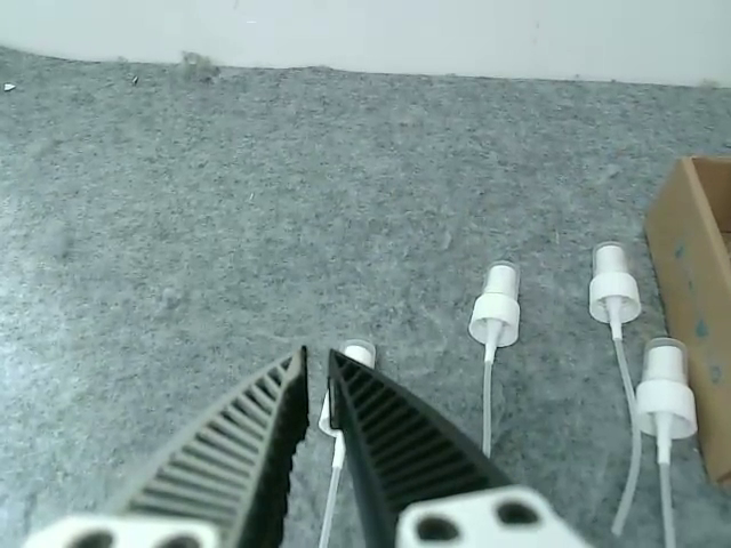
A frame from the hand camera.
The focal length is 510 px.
<question>Not the pixel distance, the real one: how far is the surface at 371,45 from the surface at 11,183?</question>
<answer>33.4 cm</answer>
<question>Do you think the surface at 660,359 or the surface at 146,280 is closer to the camera?</question>
<answer>The surface at 660,359</answer>
<question>Can you tell how far the surface at 564,239 is from the camera?</question>
<answer>35.2 cm</answer>
<question>Please estimate how far the surface at 146,280 lies from the surface at 337,251.</question>
<answer>12.3 cm</answer>
<question>Need to know the nearer one: the surface at 11,183 or the surface at 136,279.</question>
<answer>The surface at 136,279</answer>
